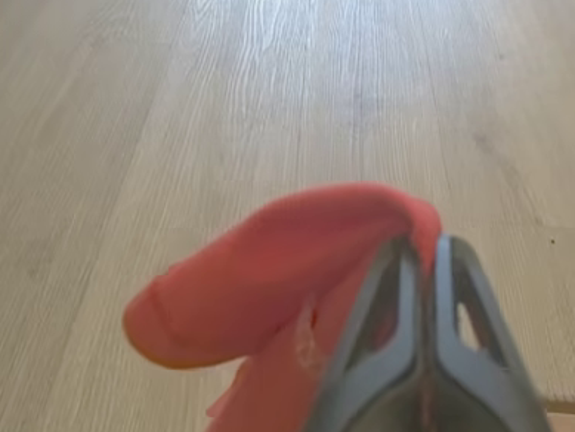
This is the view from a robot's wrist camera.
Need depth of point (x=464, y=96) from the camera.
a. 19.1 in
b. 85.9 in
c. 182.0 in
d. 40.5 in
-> d. 40.5 in
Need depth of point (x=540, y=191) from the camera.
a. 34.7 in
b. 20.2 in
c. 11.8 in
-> a. 34.7 in
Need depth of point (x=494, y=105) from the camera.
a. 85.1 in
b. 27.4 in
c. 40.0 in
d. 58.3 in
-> c. 40.0 in
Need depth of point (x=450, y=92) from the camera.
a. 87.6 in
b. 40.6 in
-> b. 40.6 in
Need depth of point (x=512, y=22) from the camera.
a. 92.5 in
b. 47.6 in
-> b. 47.6 in
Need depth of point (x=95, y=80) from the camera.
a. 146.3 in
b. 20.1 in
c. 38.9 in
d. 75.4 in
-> c. 38.9 in
